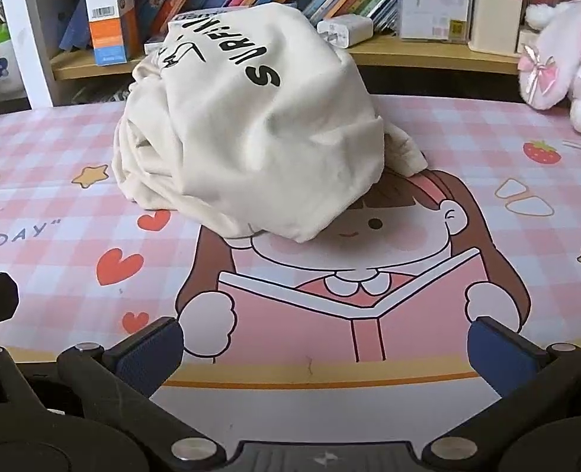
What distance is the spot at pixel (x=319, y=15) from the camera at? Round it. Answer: ~47 cm.
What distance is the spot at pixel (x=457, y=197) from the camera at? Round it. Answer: ~30 cm.
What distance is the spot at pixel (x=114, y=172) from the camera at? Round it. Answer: ~33 cm.
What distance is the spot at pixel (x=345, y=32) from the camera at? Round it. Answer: ~43 cm.
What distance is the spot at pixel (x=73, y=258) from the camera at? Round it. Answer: ~28 cm.
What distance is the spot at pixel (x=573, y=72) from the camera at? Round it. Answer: ~34 cm.
